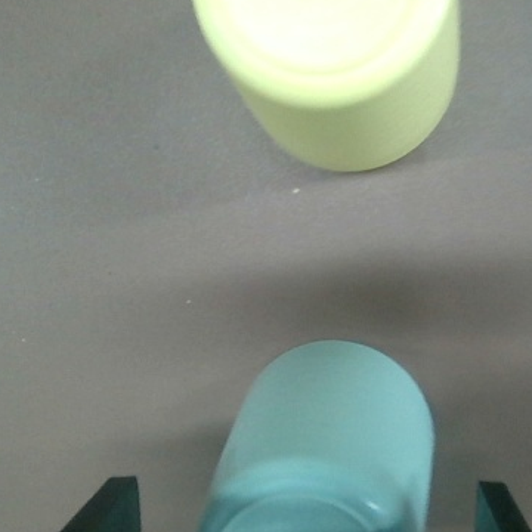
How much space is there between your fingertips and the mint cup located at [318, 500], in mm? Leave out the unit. 34
